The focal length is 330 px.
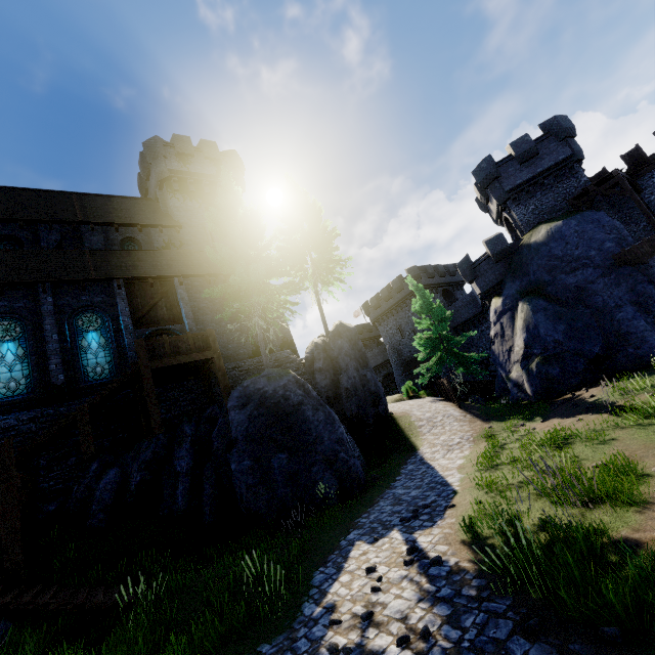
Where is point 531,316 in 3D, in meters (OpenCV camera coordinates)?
(12.57, -0.66, 20.16)

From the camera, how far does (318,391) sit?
19453mm

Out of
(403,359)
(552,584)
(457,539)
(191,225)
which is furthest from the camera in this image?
(403,359)

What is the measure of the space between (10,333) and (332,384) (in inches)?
608

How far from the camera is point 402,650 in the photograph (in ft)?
14.8

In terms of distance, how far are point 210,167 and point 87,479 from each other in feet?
81.0

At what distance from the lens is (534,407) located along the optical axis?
17.0 m

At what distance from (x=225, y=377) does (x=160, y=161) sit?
20189mm

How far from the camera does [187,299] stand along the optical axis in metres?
18.8

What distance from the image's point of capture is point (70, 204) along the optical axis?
890 inches

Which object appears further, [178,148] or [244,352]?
[178,148]

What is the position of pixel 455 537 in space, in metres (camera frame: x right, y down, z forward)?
(2.75, 4.50, 7.01)

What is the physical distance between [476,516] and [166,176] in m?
28.7

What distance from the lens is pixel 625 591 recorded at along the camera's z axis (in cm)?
375

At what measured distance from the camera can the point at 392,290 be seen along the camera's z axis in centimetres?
4553

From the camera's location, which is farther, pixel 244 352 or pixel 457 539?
pixel 244 352

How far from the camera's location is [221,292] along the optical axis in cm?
1809

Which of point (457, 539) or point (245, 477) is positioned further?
point (245, 477)

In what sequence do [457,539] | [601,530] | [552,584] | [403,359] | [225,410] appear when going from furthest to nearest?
[403,359] > [225,410] > [457,539] > [601,530] > [552,584]

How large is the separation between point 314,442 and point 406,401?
591 inches

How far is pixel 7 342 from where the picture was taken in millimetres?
14328

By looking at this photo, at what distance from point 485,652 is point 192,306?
741 inches

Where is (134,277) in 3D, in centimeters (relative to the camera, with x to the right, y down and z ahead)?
(-1039, -267, 1764)
